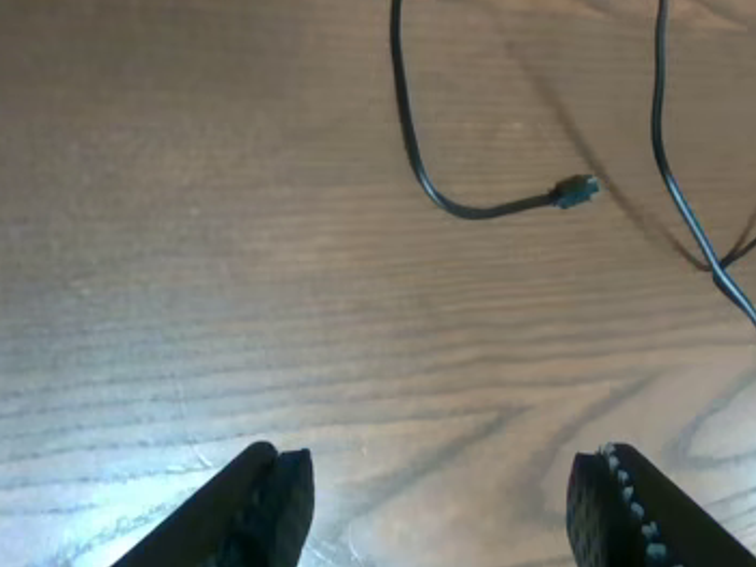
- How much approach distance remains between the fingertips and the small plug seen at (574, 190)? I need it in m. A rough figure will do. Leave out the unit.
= 0.23
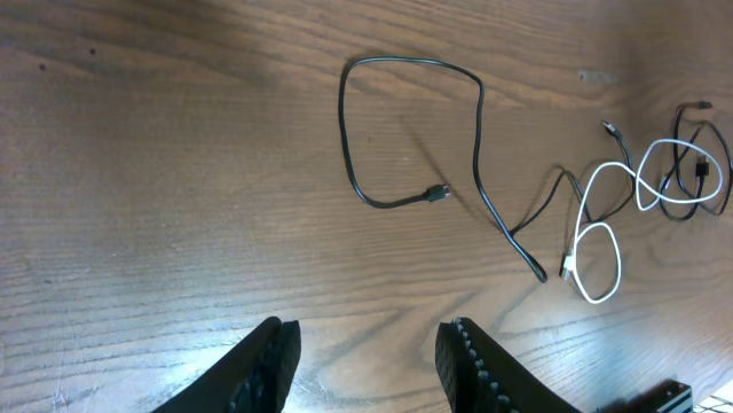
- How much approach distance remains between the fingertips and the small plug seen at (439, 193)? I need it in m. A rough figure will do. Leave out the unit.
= 0.23
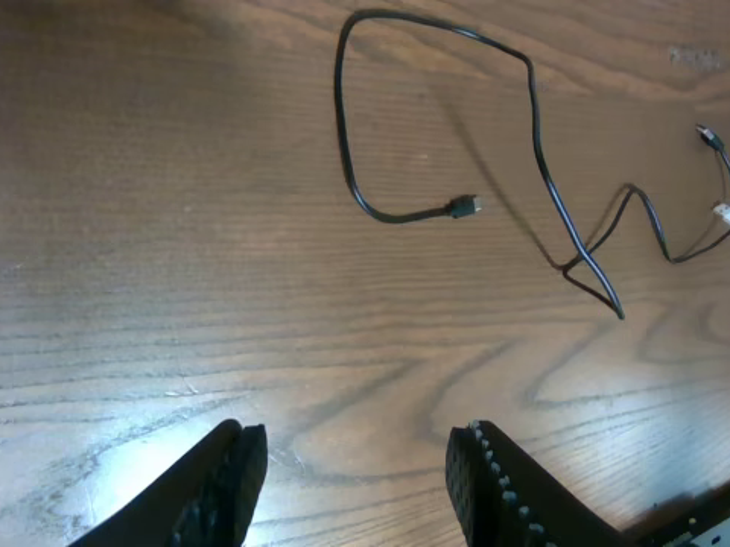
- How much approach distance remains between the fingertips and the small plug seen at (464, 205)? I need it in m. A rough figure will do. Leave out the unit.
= 0.24
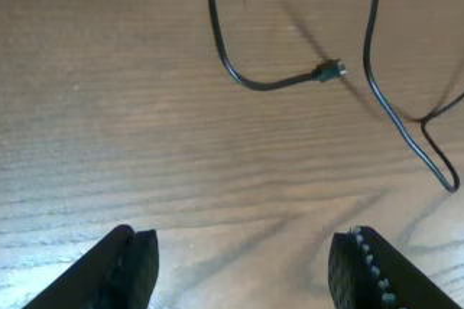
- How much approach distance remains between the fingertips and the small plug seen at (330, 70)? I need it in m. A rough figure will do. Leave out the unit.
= 0.23
